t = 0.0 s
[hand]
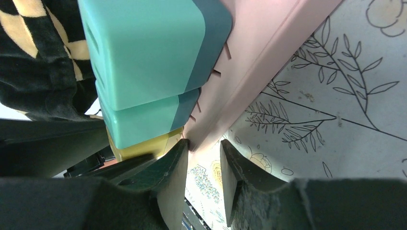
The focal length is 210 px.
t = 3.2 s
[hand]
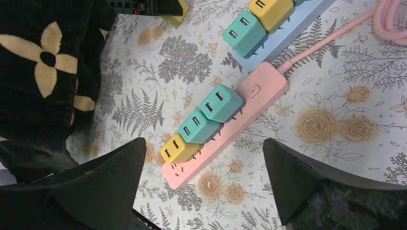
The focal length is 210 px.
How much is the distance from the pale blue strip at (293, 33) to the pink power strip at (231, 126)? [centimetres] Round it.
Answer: It comes to 14 cm.
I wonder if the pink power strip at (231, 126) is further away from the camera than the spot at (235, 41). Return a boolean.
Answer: true
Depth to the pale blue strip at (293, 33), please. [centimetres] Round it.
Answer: Somewhere near 26 cm.
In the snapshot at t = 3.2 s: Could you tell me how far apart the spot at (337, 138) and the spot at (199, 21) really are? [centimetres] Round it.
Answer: 28 cm or so.
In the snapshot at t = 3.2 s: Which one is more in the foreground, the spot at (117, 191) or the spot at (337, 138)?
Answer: That would be the spot at (117, 191).
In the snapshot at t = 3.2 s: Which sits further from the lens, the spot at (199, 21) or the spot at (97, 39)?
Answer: Looks like the spot at (97, 39).
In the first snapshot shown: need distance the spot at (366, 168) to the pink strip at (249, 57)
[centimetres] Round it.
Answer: Looks like 6 cm.
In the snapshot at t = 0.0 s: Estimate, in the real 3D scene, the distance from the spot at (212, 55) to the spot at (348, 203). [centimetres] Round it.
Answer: 7 cm or so.
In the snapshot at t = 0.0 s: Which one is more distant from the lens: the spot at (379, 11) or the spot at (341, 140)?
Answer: The spot at (341, 140) is more distant.
